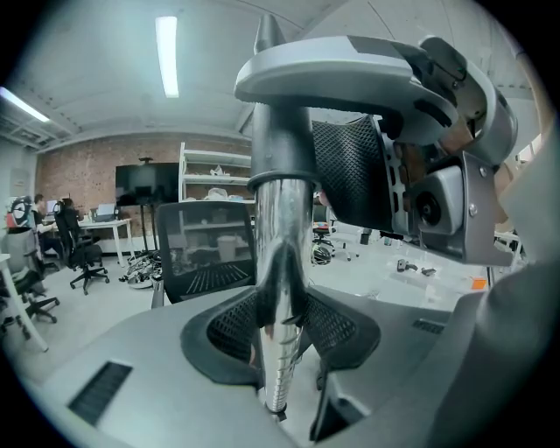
Query: So how far away from us is the surface at [324, 210] in this picture (meters)? Round it. Just the number.
Result: 3.5
Query: Estimate the true distance between the surface at [232, 155] and the surface at [345, 269]. (Unit: meters) Round it. Just the number.
Result: 3.0
Query: Which is closer to the camera if you compare the surface at [215, 231] and the surface at [345, 231]?
Result: surface at [215, 231]
Query: Say which is more distant from the camera: the surface at [232, 155] or the surface at [345, 269].
Result: surface at [232, 155]
Query: If I'm looking through this camera, how far away is the surface at [216, 196] (meters)? Round it. Just the number.
Result: 2.4
Query: Checking: how far is the surface at [209, 248] from my camera right now (meters)? Round it. Just the number.
Result: 0.6
Query: Measure how far the surface at [345, 231] and the surface at [209, 248] are from each other. (Unit: meters) Round it. Just the number.
Result: 2.7
